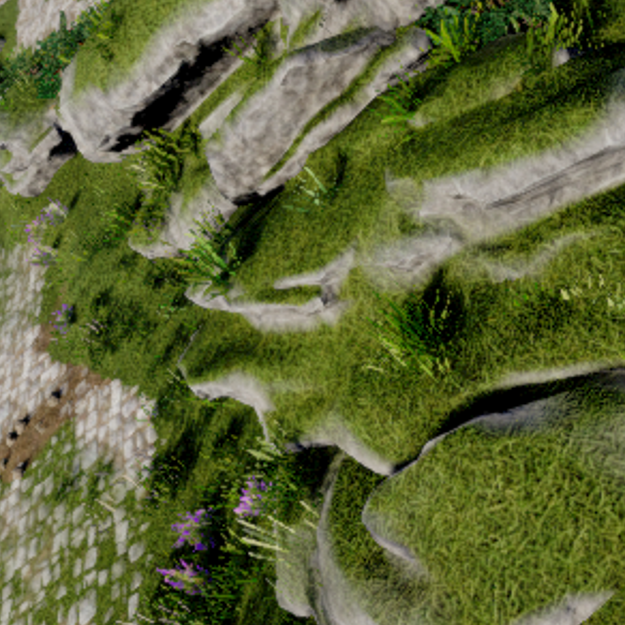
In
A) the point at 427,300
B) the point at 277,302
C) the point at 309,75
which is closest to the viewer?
the point at 427,300

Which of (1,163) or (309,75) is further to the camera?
(1,163)

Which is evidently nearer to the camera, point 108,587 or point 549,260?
point 549,260

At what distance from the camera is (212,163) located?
9.44 m

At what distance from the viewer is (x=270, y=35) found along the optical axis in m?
10.7

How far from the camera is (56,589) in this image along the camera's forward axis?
12.2 meters

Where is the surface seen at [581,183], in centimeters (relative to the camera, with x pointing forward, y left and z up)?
(611, -254, 122)

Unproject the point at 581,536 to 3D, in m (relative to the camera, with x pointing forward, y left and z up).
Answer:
(4.95, -2.02, -1.66)

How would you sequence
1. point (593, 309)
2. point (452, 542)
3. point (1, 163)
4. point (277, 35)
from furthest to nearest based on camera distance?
point (1, 163), point (277, 35), point (593, 309), point (452, 542)

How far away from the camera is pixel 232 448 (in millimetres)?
10967

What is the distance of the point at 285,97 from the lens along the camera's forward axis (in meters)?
8.58

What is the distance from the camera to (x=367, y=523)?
19.3 ft

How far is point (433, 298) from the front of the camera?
22.0 feet

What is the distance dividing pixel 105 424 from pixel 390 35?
8778 mm

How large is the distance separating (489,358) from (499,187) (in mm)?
1560

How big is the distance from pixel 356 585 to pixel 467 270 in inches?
119

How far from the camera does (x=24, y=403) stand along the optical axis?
15.8 meters

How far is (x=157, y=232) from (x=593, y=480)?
1110cm

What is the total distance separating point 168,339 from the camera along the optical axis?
13.5 metres

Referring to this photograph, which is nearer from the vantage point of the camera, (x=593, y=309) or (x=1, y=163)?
(x=593, y=309)

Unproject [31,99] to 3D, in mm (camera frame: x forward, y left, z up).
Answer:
(18167, 6934, 5422)

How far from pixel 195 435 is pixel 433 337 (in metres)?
6.48

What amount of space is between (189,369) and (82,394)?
5.72 meters
